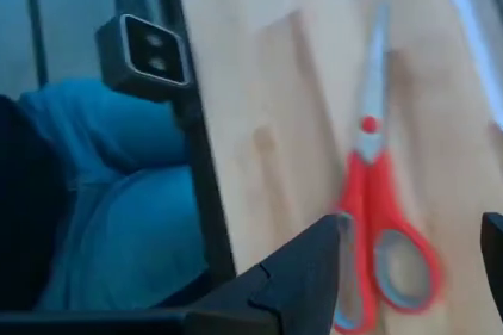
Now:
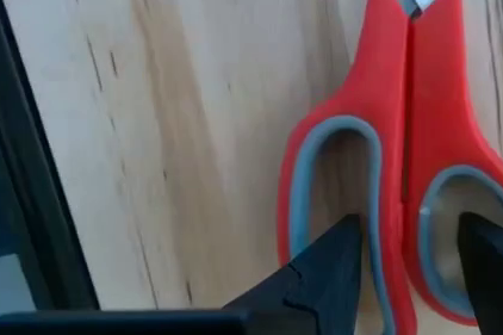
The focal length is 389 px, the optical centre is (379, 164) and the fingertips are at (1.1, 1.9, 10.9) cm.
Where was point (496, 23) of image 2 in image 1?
[409, 168]
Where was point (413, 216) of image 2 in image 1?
[372, 256]
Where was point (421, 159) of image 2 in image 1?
[374, 228]
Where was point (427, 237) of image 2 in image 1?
[381, 267]
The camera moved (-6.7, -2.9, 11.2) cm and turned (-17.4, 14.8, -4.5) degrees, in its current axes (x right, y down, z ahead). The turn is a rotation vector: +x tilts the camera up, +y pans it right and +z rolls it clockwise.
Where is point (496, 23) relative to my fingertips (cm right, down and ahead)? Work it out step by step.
Same point in image 1: (409, 168)
Lens distortion: small
With the camera's turn undone = (409, 168) rotated by (17.4, -14.8, 4.5) degrees = (311, 43)
Shift in x = 311 − 496 = -185 px
Pixels from centre = 311 − 379 = -68 px
Depth = (focal length × move right − pixels from centre × move ahead) ÷ shift = (389 × (-6.7) − (-68) × 11.2) ÷ (-185) = (-2606.3 − (-761.6)) ÷ (-185) = -1844.7 ÷ (-185) = 10.0 cm
Right of the camera = (x − centre x) × depth ÷ focal length = (496 − 379) × 10.0 ÷ 389 = 3.0 cm
Down from the camera = (y − centre y) × depth ÷ focal length = (23 − 164) × 10.0 ÷ 389 = -3.6 cm
From the fingertips = (right, down, depth) − fingertips = (3.0, -3.6, 10.0) − (1.1, 1.9, 10.9) = (1.9, -5.5, -0.9) cm
Between the fingers? no
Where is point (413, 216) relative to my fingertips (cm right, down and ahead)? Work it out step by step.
Same point in image 1: (372, 256)
Lens distortion: small
With the camera's turn undone = (372, 256) rotated by (17.4, -14.8, 4.5) degrees = (267, 132)
Shift in x = 267 − 413 = -146 px
Pixels from centre = 267 − 379 = -112 px
Depth = (focal length × move right − pixels from centre × move ahead) ÷ shift = (389 × (-6.7) − (-112) × 11.2) ÷ (-146) = (-2606.3 − (-1254.4)) ÷ (-146) = -1351.9 ÷ (-146) = 9.3 cm
Right of the camera = (x − centre x) × depth ÷ focal length = (413 − 379) × 9.3 ÷ 389 = 0.8 cm
Down from the camera = (y − centre y) × depth ÷ focal length = (216 − 164) × 9.3 ÷ 389 = 1.2 cm
From the fingertips = (right, down, depth) − fingertips = (0.8, 1.2, 9.3) − (1.1, 1.9, 10.9) = (-0.3, -0.7, -1.6) cm
Between the fingers? maybe
